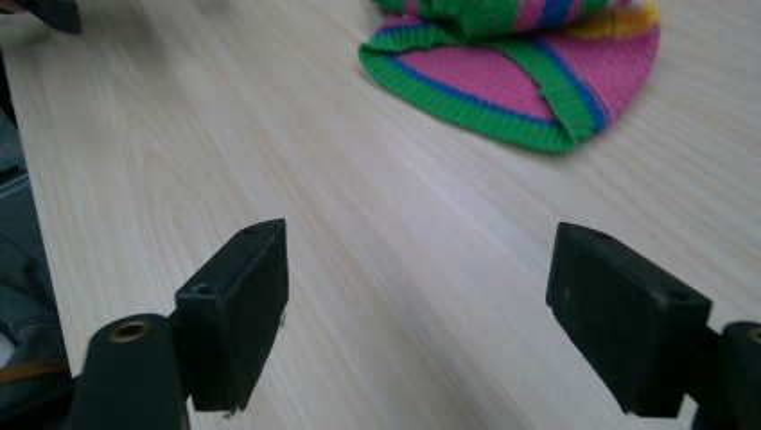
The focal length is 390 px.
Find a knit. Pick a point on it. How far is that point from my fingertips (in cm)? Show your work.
Where the fingertips would meet: at (410, 237), depth: about 11.2 cm
Knit: at (526, 68), depth: about 22.6 cm
Ahead = object depth - fingertip depth = 22.6 - 11.2 = 11.4 cm
Right of the fingertips: about 7.7 cm
Down from the fingertips: about -9.2 cm
Total distance = sqrt(ahead^2 + right^2 + down^2) = sqrt(11.4^2 + 7.7^2 + (-9.2)^2) = 16.5 cm
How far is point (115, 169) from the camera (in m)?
0.235
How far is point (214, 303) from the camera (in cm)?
6.4
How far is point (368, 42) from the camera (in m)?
0.250
